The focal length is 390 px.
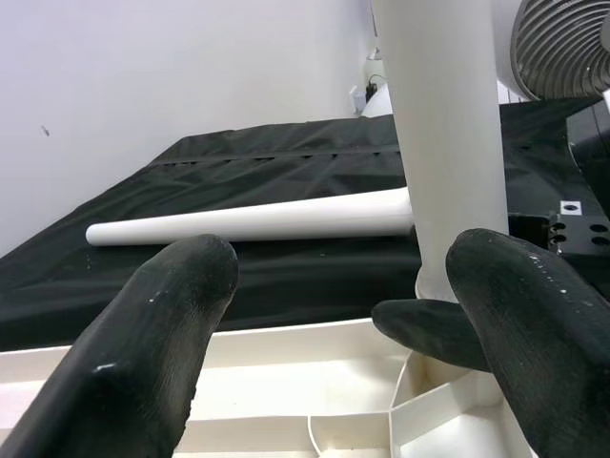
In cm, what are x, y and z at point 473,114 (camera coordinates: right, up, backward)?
(5.8, 3.9, -13.5)

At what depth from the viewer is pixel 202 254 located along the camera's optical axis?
0.084m

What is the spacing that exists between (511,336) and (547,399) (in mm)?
12

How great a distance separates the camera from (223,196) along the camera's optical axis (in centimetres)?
40.8

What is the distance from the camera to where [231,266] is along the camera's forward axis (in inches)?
3.76

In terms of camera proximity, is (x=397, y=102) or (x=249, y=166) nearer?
(x=397, y=102)

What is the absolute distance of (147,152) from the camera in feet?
1.864

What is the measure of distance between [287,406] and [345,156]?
12.12 inches

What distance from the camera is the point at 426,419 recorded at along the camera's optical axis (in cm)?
16.4

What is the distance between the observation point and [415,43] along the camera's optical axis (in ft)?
0.415

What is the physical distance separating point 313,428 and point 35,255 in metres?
0.350

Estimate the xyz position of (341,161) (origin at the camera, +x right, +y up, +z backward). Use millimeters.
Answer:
(36, 72, -430)

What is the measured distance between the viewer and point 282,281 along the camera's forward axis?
275mm

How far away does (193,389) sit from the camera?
0.248 ft

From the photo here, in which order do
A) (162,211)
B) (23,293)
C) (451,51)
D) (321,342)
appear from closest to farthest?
(451,51)
(321,342)
(23,293)
(162,211)

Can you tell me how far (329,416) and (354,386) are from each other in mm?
32

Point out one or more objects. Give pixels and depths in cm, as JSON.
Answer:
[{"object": "upright leg", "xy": [449, 142], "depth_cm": 13.7}]

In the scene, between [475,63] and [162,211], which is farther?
[162,211]
